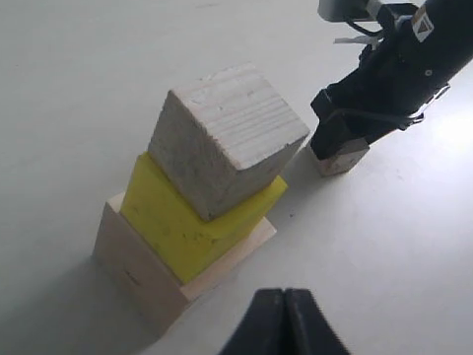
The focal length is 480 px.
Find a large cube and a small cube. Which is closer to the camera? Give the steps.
Large cube: pixel (139, 267), depth ≈ 30.6 cm
Small cube: pixel (228, 135), depth ≈ 21.2 cm
Compare the depths: 21.2 < 30.6
Closer: small cube
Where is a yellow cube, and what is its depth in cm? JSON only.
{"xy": [188, 223], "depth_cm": 24.7}
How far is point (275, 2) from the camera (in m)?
0.595
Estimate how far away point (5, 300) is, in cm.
31.4
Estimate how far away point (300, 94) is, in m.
0.529
